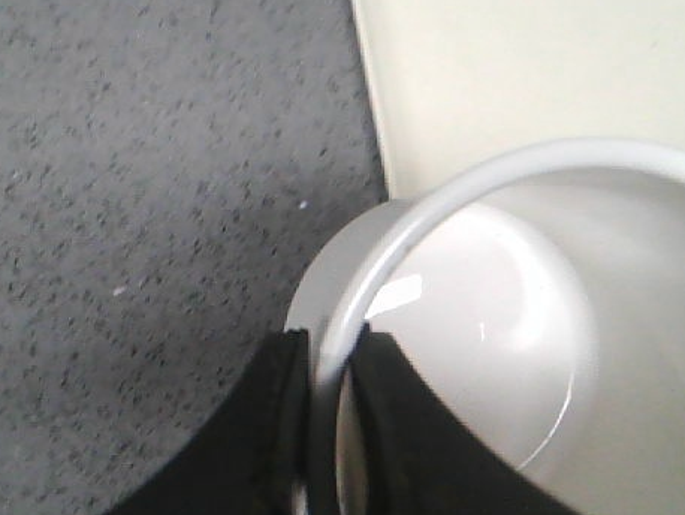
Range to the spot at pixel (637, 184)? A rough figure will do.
5 inches
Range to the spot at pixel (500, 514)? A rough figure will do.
3 inches
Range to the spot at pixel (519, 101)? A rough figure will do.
13 inches
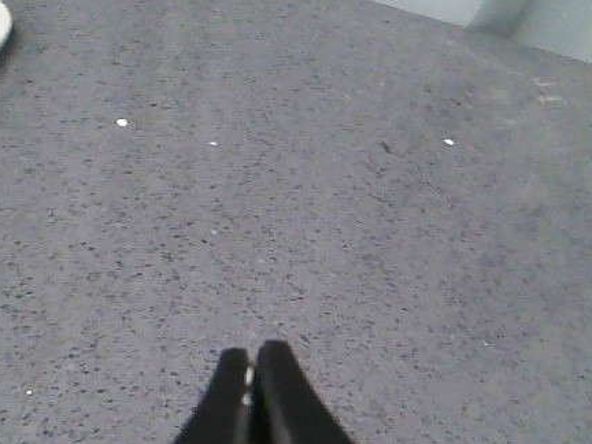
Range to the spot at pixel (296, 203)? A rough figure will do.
16 inches
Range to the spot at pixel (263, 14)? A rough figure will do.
21 inches
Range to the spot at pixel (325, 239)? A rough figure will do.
16 inches
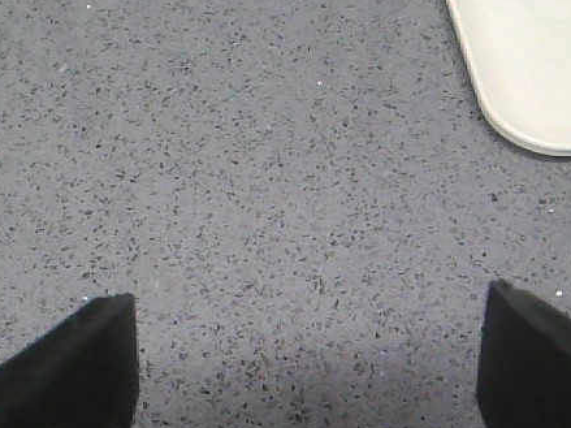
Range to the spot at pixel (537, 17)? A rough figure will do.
13 inches
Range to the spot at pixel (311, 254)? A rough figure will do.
10 inches
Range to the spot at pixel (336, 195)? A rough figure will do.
11 inches
